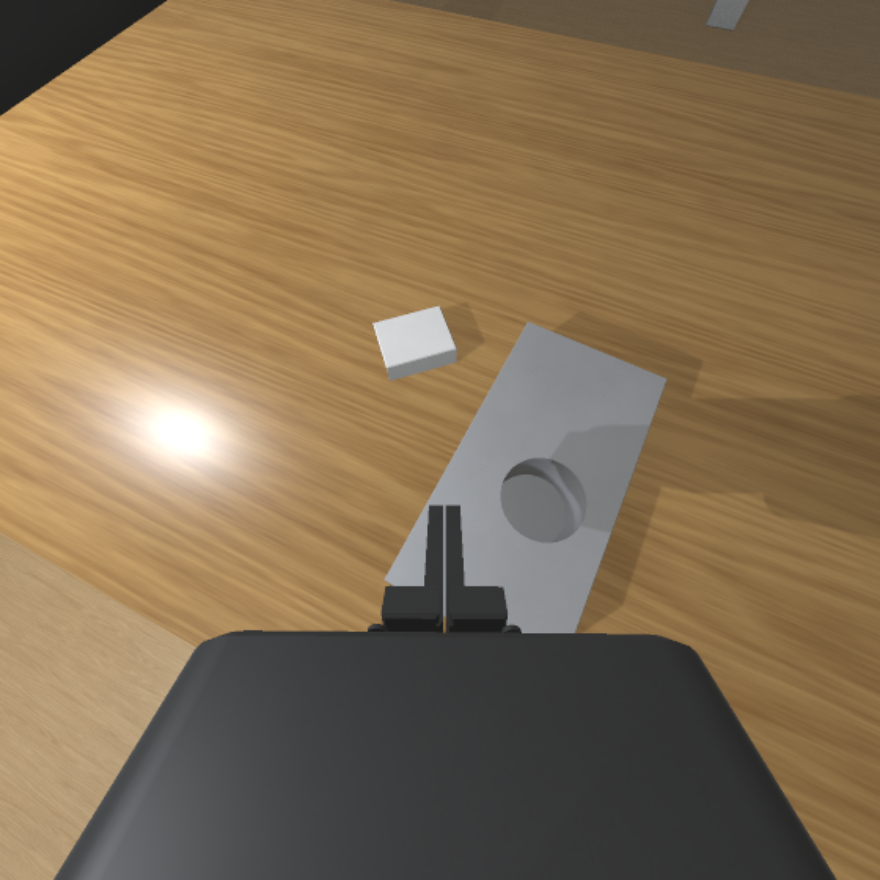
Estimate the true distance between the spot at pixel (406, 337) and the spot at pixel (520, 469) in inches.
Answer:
Around 5.1 in
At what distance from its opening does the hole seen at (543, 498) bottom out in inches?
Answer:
Around 1.5 in
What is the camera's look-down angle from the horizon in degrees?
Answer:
Around 69°
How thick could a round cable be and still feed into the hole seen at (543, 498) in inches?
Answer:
Around 1.9 in
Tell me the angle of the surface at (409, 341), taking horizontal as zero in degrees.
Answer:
Around 0°
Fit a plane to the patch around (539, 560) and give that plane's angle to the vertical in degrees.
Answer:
Around 90°
